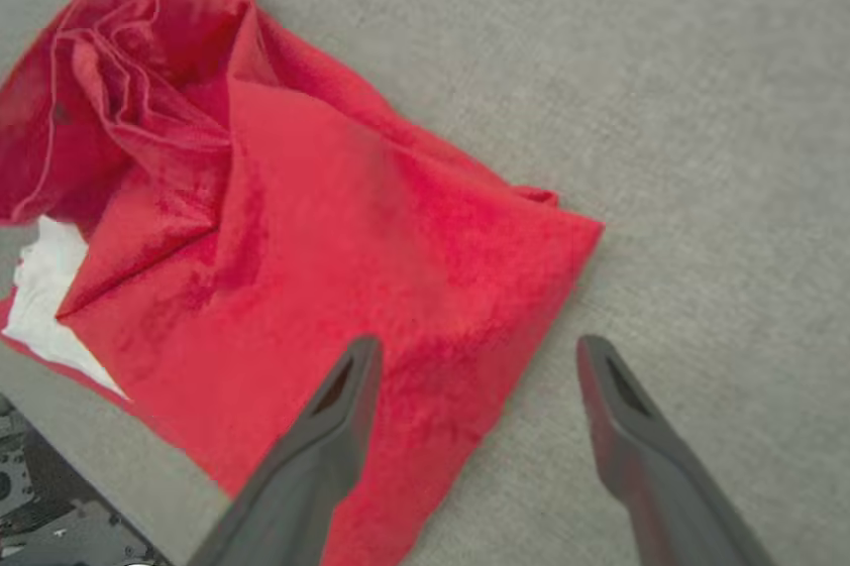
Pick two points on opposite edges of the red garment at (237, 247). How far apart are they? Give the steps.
True span ≈ 19.7 cm
Endpoints: (2, 83), (492, 425)
Span in pixels = √((492 - 2)² + (425 - 83)²) = 598 px
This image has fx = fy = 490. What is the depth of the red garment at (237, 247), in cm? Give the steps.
Distance = focal length × true span / span in pixels = 490 × 19.7 / 598 = 16.1 cm
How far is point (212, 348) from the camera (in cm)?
16.6
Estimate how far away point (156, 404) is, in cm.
16.7
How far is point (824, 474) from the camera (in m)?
0.155
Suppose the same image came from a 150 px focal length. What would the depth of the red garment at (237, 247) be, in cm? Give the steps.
Distance = focal length × true span / span in pixels = 150 × 19.7 / 598 = 4.9 cm
